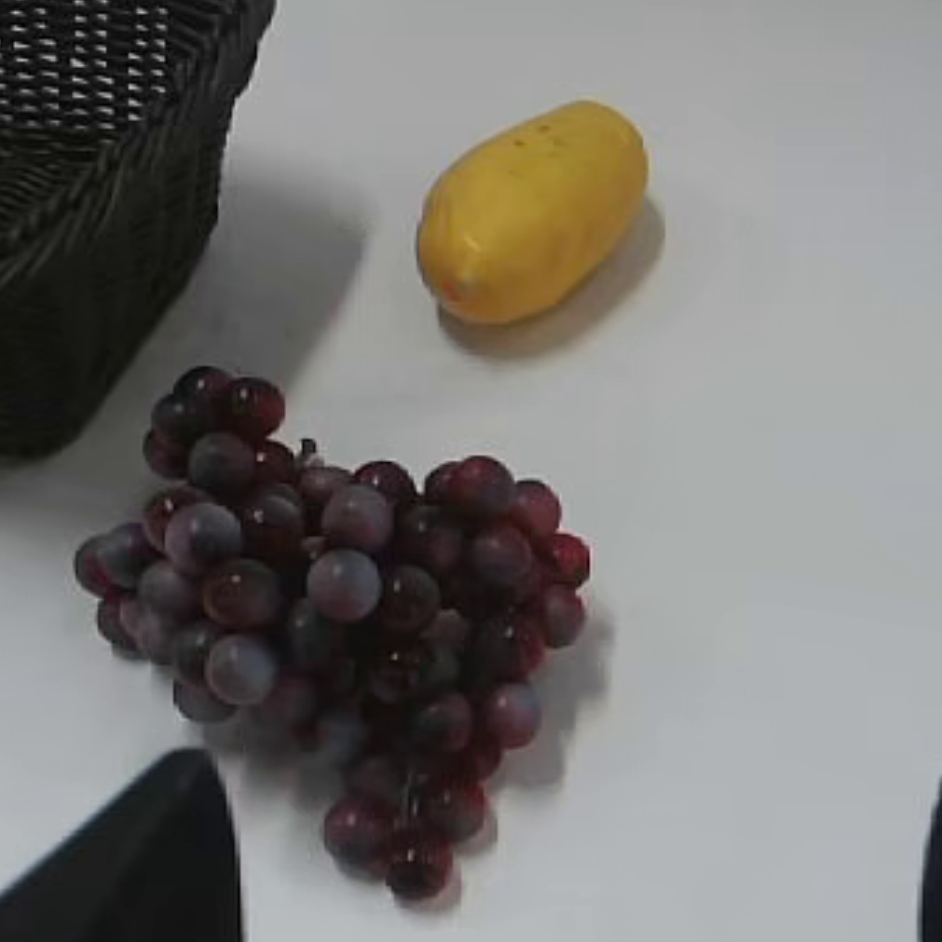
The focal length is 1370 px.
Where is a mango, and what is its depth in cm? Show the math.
Position in the image: (529, 208)
Endpoints: (469, 148), (594, 272)
Size in pixels = √((594 − 469)² + (272 − 148)²) = 176 px
Actual size ≈ 6.3 cm
Distance from the camera = focal length × actual size ÷ size in pixels = 1370 × 6.3 ÷ 176 = 49.0 cm
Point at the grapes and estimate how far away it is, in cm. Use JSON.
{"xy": [334, 605], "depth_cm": 34.1}
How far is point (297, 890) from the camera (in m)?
0.366
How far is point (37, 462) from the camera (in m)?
0.455
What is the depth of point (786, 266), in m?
0.527
